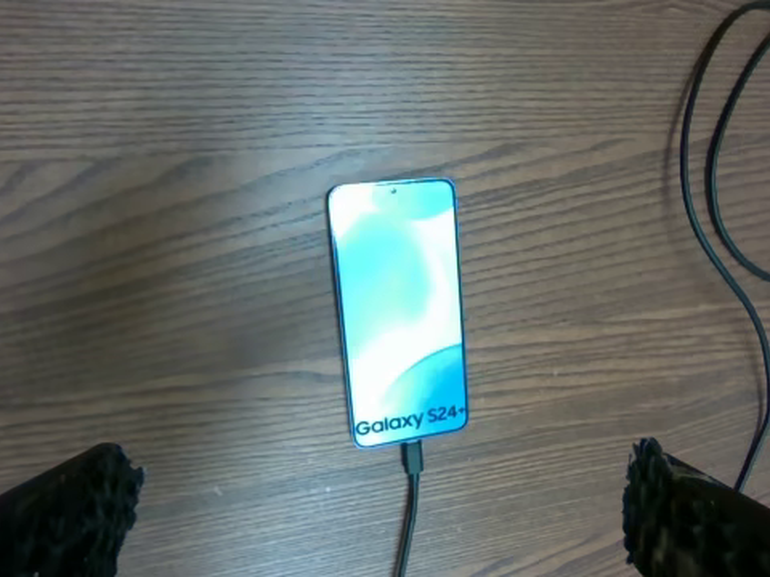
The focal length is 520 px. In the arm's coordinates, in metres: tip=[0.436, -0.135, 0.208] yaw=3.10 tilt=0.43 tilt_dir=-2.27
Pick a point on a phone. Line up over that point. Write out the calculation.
Phone: pixel (390, 217)
Spot straight below the gripper: (284, 302)
Error right in the picture ≈ 0.060 m
Error up in the picture ≈ 0.050 m
Picture right, in the arm's axes = (cos(yaw), sin(yaw)) = (cos(3.10), sin(3.10)) = (-0.999, 0.042)
Picture up, in the arm's axes = (-sin(yaw), cos(yaw)) = (-0.042, -0.999)
Move = error right × picture right + error up × picture up = 0.060 × (-0.999, 0.042) + 0.050 × (-0.042, -0.999) = (-0.062, -0.047) m
Target = tip + move = (0.436, -0.135) + (-0.062, -0.047) = (0.374, -0.182) m
Length of the move = √((-0.062)² + (-0.047)²) = 0.078 m
Lined up already (within 0.02 m)? 0.078 ≥ 0.02, so no
